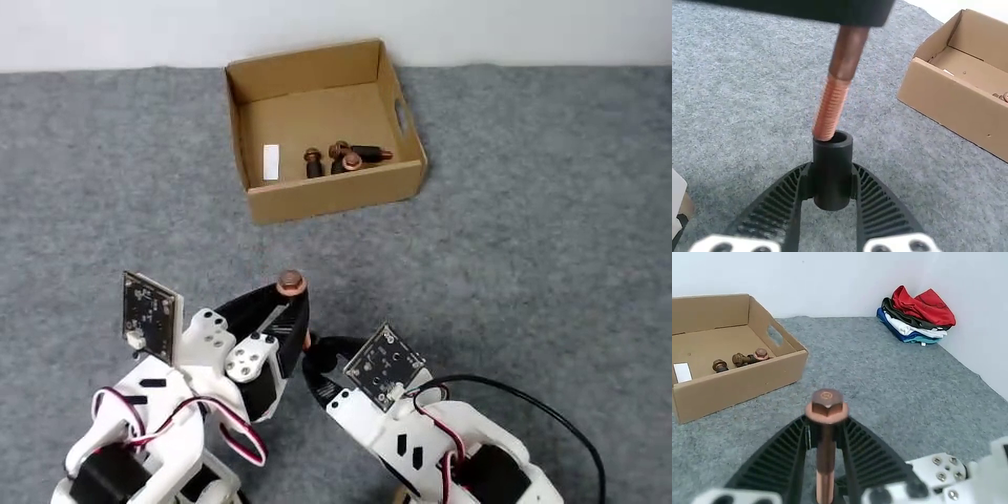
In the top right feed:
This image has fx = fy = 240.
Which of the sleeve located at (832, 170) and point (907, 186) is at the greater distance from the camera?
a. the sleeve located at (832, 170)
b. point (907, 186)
b
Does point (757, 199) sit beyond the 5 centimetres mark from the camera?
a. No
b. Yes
b
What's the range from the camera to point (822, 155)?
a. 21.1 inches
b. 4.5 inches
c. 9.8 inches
b
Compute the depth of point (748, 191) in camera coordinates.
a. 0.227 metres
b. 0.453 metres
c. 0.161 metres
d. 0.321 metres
a
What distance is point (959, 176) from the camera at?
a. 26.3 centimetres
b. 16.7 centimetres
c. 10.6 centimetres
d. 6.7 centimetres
a
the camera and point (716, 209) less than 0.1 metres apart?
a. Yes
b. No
b
